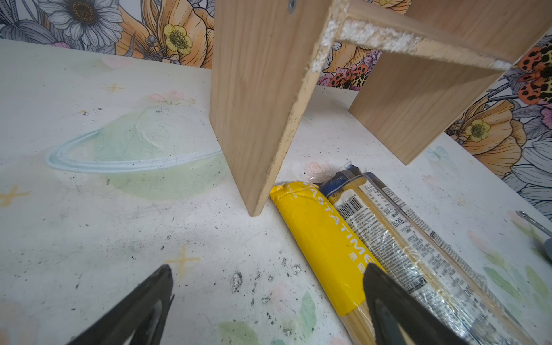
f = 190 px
The point at (55,197) closer than 40 centimetres to the lens? True or false?
true
The point at (339,107) closer than 30 centimetres to the lens? True or false?
false
The point at (447,138) closer than 150 centimetres to the lens? True or false?
true
